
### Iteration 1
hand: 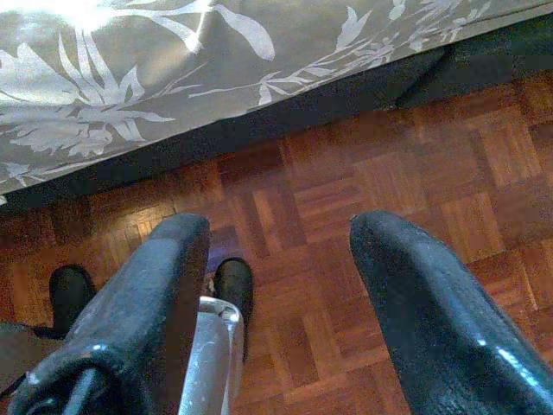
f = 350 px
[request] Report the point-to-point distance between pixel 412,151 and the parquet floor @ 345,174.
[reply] 14.7 centimetres
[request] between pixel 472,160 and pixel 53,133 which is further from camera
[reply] pixel 472,160

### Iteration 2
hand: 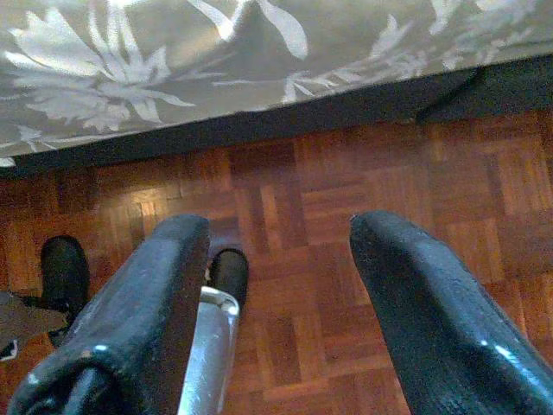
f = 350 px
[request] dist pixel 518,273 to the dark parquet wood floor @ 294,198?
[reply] 50.3 centimetres
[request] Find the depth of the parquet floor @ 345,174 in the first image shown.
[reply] 70.0 centimetres
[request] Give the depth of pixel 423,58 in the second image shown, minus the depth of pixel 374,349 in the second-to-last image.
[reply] -32.8 centimetres
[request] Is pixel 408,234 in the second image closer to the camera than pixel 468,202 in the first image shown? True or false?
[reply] true
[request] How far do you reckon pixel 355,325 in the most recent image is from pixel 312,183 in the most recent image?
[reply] 29.9 centimetres
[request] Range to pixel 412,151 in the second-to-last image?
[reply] 70.6 centimetres
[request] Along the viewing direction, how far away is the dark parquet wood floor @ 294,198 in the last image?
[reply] 68.9 centimetres
